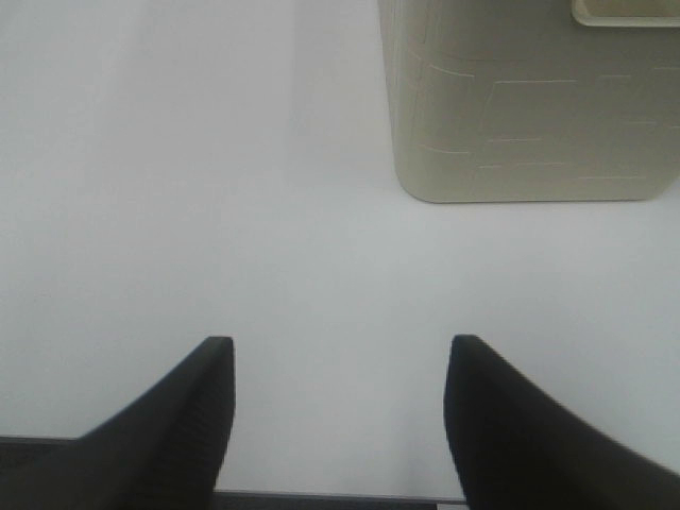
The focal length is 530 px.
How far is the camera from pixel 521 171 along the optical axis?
0.370 metres

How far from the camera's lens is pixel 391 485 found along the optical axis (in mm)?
298

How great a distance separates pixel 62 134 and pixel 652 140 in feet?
1.416

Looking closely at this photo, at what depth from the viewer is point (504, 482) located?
8.8 centimetres

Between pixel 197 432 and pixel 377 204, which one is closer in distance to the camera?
pixel 197 432

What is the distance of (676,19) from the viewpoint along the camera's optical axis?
0.863 ft

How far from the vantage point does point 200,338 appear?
34.1cm

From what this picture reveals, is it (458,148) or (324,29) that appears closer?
(458,148)

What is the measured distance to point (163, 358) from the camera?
33.3 cm

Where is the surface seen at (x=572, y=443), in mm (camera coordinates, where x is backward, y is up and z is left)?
(-76, -29, -33)

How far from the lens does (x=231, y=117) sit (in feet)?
1.463

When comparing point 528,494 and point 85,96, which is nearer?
point 528,494

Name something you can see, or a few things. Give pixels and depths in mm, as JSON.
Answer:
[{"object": "beige basket", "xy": [531, 106], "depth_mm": 313}]

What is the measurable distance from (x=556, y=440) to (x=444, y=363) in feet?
0.878

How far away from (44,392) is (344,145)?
0.271 m

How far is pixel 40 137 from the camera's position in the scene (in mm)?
426

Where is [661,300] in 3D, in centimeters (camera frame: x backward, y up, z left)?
(-36.7, -4.3, -21.9)

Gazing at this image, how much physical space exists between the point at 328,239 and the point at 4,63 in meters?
0.335
